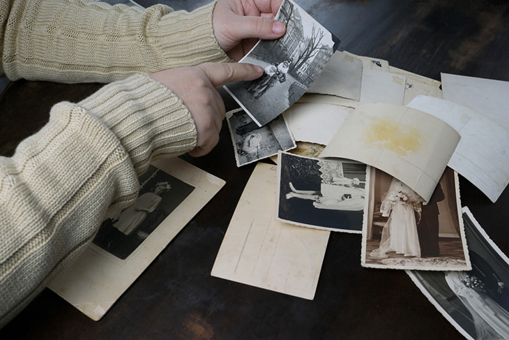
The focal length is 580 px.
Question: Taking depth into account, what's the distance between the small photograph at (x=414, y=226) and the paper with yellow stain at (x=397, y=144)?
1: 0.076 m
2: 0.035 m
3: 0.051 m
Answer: 1

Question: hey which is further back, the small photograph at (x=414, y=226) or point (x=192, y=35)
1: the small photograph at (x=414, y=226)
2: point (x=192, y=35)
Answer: 2

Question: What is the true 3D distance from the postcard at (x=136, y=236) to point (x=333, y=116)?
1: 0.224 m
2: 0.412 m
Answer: 1

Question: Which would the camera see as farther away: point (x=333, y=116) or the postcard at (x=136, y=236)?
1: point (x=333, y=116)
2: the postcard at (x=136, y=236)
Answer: 1

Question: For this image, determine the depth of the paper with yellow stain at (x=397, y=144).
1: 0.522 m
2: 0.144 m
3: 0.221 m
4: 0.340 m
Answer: 1

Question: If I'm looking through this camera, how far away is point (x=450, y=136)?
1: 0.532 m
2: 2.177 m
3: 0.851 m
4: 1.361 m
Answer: 1

